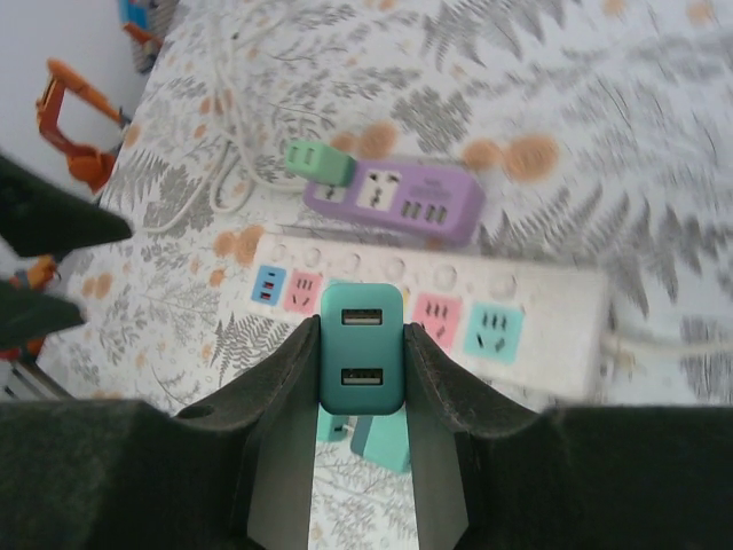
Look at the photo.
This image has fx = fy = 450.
Input: Is the claim 'the white power strip at (522, 323) is not on the right side of the photo' correct?
A. yes B. no
Output: B. no
Input: Someone says the green charger at (362, 371) is nearer to the camera than the teal plug at (314, 160). Are they right?
A. yes B. no
Output: A. yes
Input: If a ripple spread out evenly in all directions from the camera, which object would it pass second, the teal plug at (314, 160) or the green charger at (362, 371)?
A. the green charger B. the teal plug
Output: B. the teal plug
Input: Is the claim 'the white power strip at (522, 323) is not on the right side of the photo' correct?
A. no B. yes
Output: A. no
